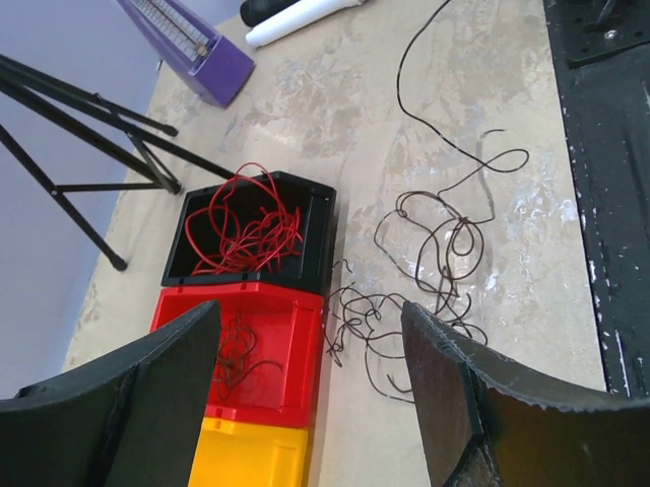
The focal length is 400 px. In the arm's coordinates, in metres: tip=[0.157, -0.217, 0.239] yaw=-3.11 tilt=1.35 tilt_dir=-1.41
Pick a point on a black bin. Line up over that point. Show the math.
Black bin: pixel (305, 193)
Going straight down, the gripper lands at: (458, 384)
Offset right in the picture ≈ -0.120 m
Offset up in the picture ≈ 0.199 m
Picture right, in the arm's axes = (cos(yaw), sin(yaw)) = (cos(-3.11), sin(-3.11)) = (-1.000, -0.032)
Picture up, in the arm's axes = (-sin(yaw), cos(yaw)) = (0.032, -1.000)
Move = offset right * picture right + offset up * picture up = -0.120 * (-1.000, -0.032) + 0.199 * (0.032, -1.000) = (0.126, -0.195) m
New position = tip + move = (0.157, -0.217) + (0.126, -0.195) = (0.283, -0.412) m
Length of the move = sqrt(0.126^2 + (-0.195)^2) = 0.232 m
Lined up before moving (within 0.02 m)? 0.232 >= 0.02, so no
